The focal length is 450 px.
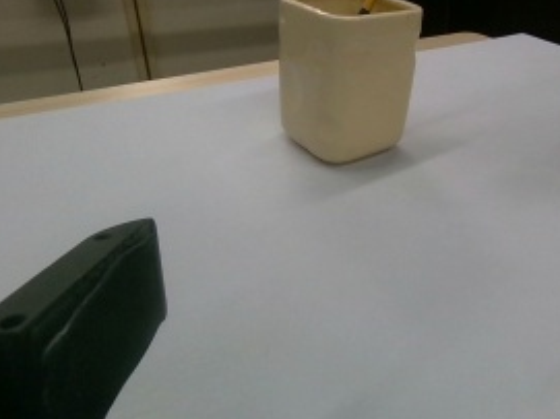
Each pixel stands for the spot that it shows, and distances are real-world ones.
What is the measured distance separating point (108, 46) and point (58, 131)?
113.8cm

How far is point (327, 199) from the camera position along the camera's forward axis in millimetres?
308

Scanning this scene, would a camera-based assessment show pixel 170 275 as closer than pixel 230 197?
Yes

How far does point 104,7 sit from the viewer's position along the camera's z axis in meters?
1.34

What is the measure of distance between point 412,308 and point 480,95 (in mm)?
322

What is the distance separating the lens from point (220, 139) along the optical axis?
14.87 inches

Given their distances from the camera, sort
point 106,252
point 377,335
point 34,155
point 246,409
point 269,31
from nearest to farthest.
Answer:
point 106,252 < point 246,409 < point 377,335 < point 34,155 < point 269,31

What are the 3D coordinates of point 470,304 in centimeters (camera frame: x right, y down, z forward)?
(10.1, 5.0, 22.8)

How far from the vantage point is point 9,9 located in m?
1.23

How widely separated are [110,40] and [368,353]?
1.42 m

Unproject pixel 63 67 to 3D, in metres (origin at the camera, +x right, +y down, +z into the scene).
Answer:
(-0.616, -0.410, 1.354)

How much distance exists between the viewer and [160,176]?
1.092 feet

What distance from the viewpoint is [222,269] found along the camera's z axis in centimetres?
25.5

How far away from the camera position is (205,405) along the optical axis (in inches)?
7.49

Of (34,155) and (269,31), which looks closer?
(34,155)

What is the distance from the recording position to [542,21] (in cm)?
110.0

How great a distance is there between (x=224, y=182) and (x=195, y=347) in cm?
13.9

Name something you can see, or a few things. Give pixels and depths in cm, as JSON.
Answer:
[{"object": "cup", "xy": [348, 71], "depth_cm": 29.0}]
